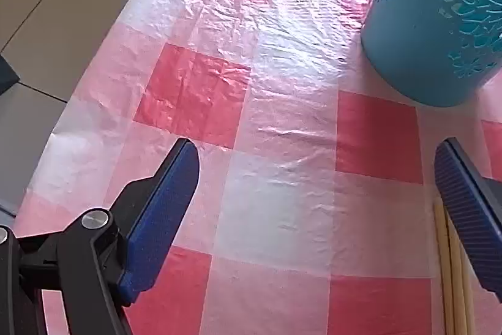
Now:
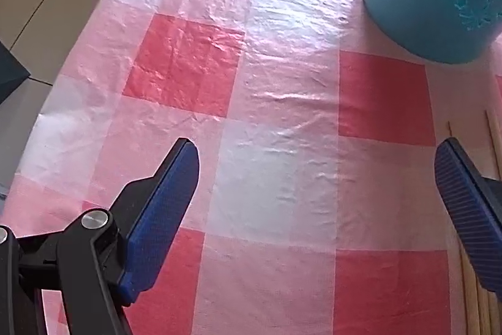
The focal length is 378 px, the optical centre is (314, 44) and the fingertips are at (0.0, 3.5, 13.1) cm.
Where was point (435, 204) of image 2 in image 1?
[421, 235]
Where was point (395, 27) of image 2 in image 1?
[391, 71]
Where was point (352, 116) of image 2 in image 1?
[348, 153]
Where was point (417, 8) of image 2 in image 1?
[413, 56]
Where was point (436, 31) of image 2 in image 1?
[429, 77]
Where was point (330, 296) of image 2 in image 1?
[325, 316]
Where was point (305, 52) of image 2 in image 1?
[306, 91]
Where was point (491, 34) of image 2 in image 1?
[479, 81]
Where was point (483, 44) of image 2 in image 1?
[472, 89]
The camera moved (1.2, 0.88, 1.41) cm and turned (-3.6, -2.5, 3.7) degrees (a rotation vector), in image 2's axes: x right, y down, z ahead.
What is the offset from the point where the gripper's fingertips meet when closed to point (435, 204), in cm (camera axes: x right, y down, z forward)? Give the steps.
In image 1: (421, 235)
Lens distortion: too large to triangulate
Depth: about 16.6 cm
Right of the camera: about 5.9 cm
Down from the camera: about 7.8 cm
From the fingertips = (right, down, depth) - fingertips = (5.9, 7.8, 16.6) - (0.0, 3.5, 13.1) = (5.9, 4.3, 3.5) cm
Would the fingertips close on that exact spot? no
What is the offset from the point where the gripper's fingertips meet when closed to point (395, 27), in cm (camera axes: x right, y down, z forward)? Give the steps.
In image 1: (391, 71)
Lens distortion: small
With the camera's turn undone = (391, 71) rotated by (3.6, 2.5, -3.7) degrees = (409, 42)
Shift in y = 42 - 27 = 15 px
Pixels from centre = 42 - 44 = -2 px
Depth = (focal length * move down - pixels from centre * move ahead) / shift = (378 * 0.88 - (-2) * 1.41) / 15 = (332.64 - (-2.82)) / 15 = 335.46 / 15 = 22.4 cm
Right of the camera = (x - centre x) * depth / focal length = (395 - 314) * 22.4 / 378 = 4.8 cm
Down from the camera = (y - centre y) * depth / focal length = (27 - 44) * 22.4 / 378 = -1.0 cm
From the fingertips = (right, down, depth) - fingertips = (4.8, -1.0, 22.4) - (0.0, 3.5, 13.1) = (4.8, -4.5, 9.3) cm
Would the fingertips close on that exact spot? no
